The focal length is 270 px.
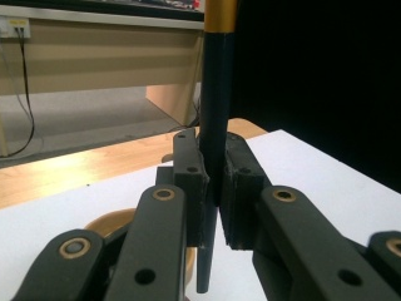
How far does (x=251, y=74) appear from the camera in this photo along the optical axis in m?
1.355

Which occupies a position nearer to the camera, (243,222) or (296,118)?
(243,222)

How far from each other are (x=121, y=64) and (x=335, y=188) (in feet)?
4.597

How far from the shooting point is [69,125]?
5.833ft

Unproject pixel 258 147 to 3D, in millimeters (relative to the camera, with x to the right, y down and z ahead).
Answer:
(100, -6, 482)

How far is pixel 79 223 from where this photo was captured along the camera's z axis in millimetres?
266

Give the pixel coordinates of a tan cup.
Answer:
[104,223]

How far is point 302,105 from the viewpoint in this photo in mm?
1196

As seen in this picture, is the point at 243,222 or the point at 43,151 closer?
the point at 243,222

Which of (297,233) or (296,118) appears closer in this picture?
(297,233)

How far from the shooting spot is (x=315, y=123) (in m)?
1.170

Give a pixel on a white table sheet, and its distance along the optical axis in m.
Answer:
(315, 163), 0.469 m

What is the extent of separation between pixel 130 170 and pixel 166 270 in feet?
1.156

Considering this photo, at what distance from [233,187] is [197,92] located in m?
1.903

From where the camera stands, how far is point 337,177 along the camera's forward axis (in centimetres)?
44.4

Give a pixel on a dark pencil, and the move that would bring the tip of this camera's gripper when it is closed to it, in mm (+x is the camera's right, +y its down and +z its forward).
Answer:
(216, 113), offset (4, -14, -24)

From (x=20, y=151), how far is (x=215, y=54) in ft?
5.528

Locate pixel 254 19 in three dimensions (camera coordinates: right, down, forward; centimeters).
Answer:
(25.0, -60.6, 127.6)

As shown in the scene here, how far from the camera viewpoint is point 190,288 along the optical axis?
0.767 feet

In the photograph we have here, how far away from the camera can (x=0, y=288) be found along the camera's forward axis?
0.651 ft
